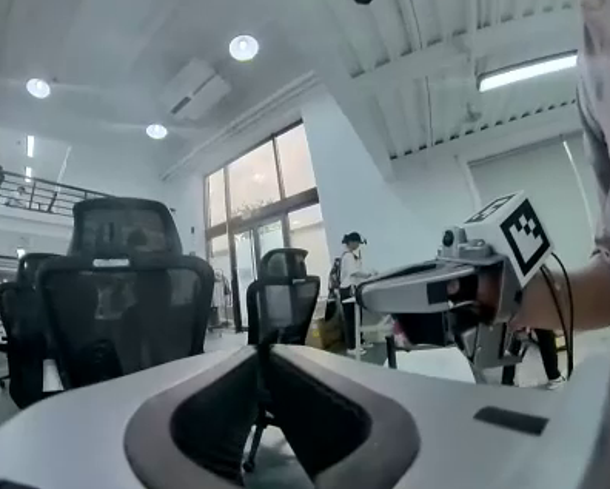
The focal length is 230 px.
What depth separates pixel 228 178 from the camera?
5090 mm

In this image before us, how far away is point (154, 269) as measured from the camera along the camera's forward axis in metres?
0.507

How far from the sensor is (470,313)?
0.172 metres

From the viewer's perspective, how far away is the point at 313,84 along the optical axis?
355.5 centimetres

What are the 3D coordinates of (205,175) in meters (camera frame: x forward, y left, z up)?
(5.521, 2.550, 1.826)

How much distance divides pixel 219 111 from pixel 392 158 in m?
3.448

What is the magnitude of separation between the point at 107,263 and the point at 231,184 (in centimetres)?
495.1

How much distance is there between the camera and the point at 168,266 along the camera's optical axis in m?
0.527

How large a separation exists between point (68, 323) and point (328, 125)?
412.4 centimetres

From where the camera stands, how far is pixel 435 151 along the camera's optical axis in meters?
3.046

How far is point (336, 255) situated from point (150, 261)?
3.249m

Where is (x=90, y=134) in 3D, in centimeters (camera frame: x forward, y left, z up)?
(359.8, 478.7, 253.7)

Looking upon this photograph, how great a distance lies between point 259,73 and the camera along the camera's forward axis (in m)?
3.489

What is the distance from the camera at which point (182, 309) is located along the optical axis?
556 mm

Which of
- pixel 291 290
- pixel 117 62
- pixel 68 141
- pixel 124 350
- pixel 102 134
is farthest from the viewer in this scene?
pixel 102 134

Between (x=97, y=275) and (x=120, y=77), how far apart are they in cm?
467.6

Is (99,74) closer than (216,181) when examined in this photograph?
Yes

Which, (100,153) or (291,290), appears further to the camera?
(100,153)

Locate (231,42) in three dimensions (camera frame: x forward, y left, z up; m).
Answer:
(2.787, 1.012, 3.161)

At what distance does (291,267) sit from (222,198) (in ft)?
15.006

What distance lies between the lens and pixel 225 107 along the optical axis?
4053 mm

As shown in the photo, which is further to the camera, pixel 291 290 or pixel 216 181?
pixel 216 181

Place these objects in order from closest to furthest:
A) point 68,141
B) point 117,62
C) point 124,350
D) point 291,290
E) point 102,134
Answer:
point 124,350
point 291,290
point 117,62
point 68,141
point 102,134
